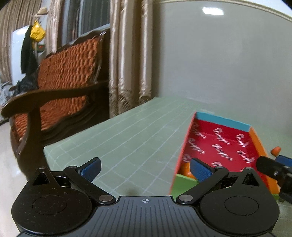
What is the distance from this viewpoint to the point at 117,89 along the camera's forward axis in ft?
2.097

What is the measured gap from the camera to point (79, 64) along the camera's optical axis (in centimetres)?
75.0

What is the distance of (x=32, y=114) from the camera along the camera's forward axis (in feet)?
1.364

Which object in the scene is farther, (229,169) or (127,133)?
(127,133)

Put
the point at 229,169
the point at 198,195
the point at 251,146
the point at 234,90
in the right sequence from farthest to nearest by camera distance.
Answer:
the point at 234,90 > the point at 251,146 > the point at 229,169 > the point at 198,195

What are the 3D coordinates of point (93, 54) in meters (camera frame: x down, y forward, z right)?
(-0.414, 0.670, -0.300)

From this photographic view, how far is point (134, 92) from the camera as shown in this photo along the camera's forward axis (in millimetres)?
673

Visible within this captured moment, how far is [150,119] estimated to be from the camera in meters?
0.426

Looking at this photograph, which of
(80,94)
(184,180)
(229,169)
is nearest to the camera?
(184,180)

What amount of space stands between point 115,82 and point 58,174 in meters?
0.601

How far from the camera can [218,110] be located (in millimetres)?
557

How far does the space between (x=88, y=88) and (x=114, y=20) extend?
0.369m

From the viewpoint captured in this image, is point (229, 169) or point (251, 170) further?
point (229, 169)

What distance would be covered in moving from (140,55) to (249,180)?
0.672m

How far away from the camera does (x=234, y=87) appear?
0.478 meters

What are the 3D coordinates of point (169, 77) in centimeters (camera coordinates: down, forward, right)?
(-24.1, 64.6, 11.9)

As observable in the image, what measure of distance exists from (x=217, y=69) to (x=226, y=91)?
0.105 meters

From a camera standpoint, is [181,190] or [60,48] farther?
[60,48]

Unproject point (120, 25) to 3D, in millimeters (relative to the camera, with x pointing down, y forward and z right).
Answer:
(-465, 502, -118)

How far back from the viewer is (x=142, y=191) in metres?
0.190

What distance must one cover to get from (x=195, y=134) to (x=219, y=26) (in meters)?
0.495

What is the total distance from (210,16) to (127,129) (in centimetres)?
59.7

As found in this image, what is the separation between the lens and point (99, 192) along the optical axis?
6.5cm
